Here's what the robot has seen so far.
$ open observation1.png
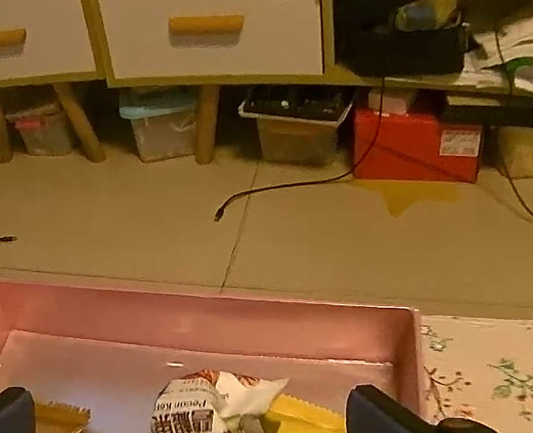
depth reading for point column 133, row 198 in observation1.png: 104.0 cm
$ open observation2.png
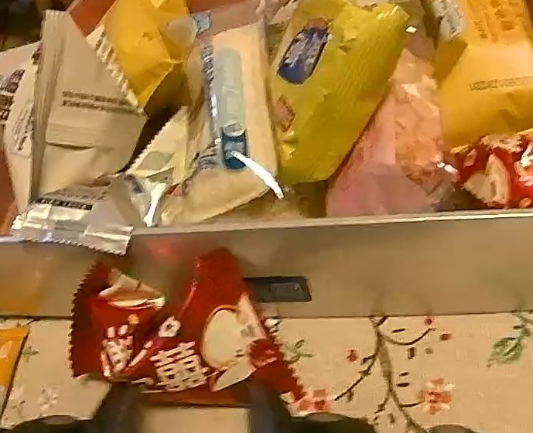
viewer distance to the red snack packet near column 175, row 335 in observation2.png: 15.5 cm
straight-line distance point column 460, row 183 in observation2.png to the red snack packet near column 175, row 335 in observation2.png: 9.4 cm
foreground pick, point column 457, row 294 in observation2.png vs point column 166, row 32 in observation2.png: point column 457, row 294 in observation2.png
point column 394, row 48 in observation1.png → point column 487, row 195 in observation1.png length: 31.9 cm
